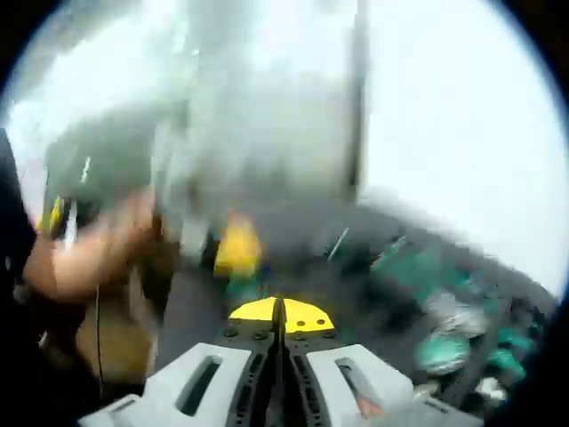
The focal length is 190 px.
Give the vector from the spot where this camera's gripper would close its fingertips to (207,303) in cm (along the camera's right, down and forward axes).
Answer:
(-8.6, 3.6, 3.5)

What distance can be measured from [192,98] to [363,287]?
81.4 centimetres

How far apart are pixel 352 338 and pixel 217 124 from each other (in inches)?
30.48

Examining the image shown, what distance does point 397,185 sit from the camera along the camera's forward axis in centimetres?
59.9

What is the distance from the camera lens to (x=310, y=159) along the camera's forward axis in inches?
32.08

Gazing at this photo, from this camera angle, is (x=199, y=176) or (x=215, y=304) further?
(x=199, y=176)

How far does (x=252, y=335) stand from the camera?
2.57 inches

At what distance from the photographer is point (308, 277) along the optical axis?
0.212 metres

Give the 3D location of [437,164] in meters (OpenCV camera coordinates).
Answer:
(0.474, -0.150, 0.414)

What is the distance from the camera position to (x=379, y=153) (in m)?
0.669

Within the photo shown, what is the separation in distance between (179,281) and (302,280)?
0.490 feet

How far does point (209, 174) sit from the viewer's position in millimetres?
724

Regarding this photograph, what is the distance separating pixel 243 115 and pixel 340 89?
47.4 centimetres

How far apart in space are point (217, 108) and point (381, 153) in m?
0.681

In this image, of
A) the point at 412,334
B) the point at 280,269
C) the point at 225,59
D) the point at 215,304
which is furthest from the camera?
the point at 225,59

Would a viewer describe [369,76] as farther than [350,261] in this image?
Yes

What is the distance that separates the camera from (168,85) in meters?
0.532

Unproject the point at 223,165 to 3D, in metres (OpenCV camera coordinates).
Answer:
(-0.241, -0.197, 0.727)

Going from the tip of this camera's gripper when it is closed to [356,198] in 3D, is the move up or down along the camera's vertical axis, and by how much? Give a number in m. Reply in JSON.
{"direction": "up", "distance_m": 0.112}

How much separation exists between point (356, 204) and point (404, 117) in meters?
0.374

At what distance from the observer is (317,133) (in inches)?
30.72

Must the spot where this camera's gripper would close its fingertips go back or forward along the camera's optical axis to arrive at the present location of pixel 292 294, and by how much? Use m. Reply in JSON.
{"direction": "forward", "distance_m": 0.055}

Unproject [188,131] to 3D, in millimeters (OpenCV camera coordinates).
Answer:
(-379, -329, 636)

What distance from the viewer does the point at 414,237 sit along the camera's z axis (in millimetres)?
298

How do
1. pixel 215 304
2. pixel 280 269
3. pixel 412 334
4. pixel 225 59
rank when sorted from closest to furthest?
pixel 412 334
pixel 215 304
pixel 280 269
pixel 225 59

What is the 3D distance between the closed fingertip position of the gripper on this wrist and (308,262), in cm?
12.0
